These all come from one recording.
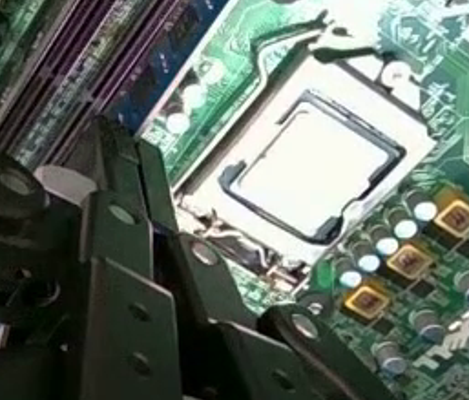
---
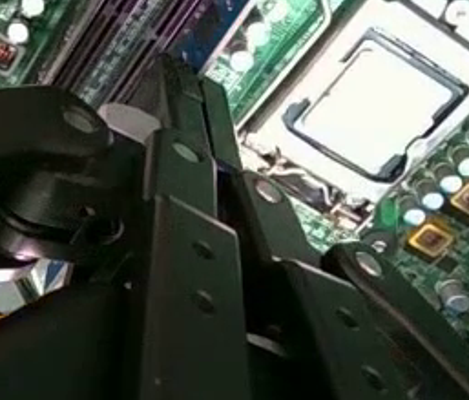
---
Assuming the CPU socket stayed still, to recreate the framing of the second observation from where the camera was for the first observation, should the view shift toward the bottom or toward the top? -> toward the bottom
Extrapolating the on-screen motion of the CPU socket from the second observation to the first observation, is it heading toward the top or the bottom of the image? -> the bottom
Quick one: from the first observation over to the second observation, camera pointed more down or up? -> down
